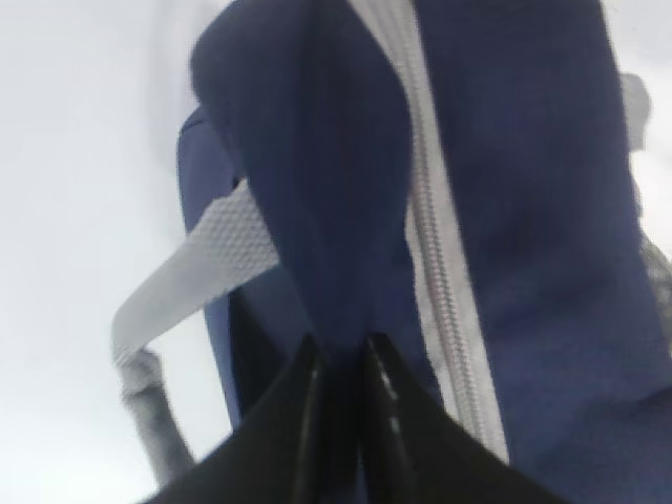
Q: Using depth, how far is the point at column 170, row 217 from the point at column 109, row 215 (millimetres)?
A: 33mm.
Q: Taking depth into account, what's the distance between the point at column 155, row 210 and the point at column 44, row 416 (millimetres)?
A: 126mm.
Q: Looking at this photo, what's the depth of the point at column 170, row 217 (millimetres)?
A: 289mm.
Q: The point at column 109, row 215 closer than 400mm to the lens?
A: Yes.
Q: what is distance of the point at column 44, row 416 to the camera
In millimetres, please.
A: 282mm.
Q: Estimate depth: the point at column 86, row 47. In millimetres, please.
A: 286mm.
